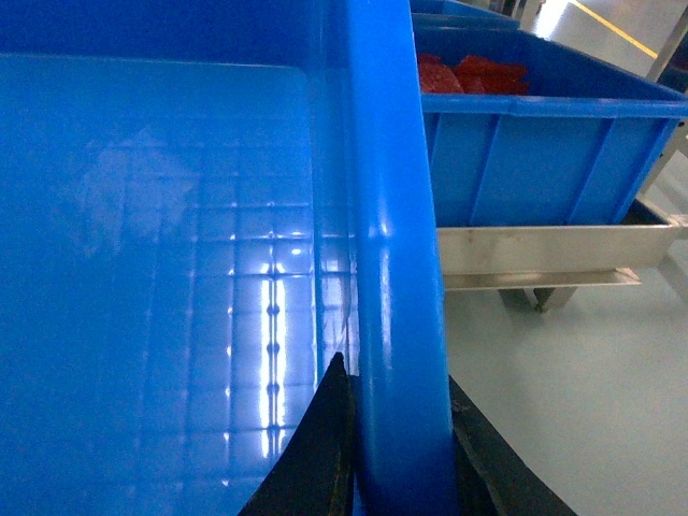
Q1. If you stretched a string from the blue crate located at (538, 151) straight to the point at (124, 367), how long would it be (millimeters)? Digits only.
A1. 463

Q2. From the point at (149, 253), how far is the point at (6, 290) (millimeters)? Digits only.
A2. 72

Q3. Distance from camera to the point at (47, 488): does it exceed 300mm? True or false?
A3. false

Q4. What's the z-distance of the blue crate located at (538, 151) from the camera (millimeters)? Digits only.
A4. 489

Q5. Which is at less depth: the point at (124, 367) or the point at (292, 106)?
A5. point at (124, 367)

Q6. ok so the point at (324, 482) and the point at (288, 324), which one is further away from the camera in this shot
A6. point at (288, 324)

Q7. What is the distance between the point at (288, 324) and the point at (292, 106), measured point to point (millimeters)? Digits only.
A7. 140

